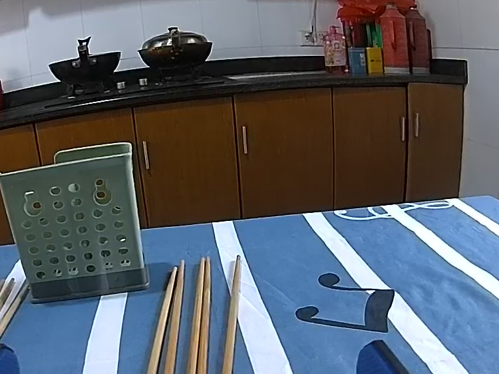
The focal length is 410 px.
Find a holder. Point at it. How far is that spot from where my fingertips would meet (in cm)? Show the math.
Where the fingertips would meet: pixel (192, 347), depth: about 12.9 cm
Holder: pixel (78, 227), depth: about 38.9 cm
Forward = object depth - fingertip depth = 38.9 - 12.9 = 26.0 cm
Right of the fingertips: about -10.9 cm
Down from the fingertips: about -4.3 cm
Straight-line distance = sqrt(forward^2 + right^2 + down^2) = sqrt(26.0^2 + (-10.9)^2 + (-4.3)^2) = 28.5 cm
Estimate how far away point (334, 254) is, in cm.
45.5
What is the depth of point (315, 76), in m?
1.60
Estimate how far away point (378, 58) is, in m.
1.79
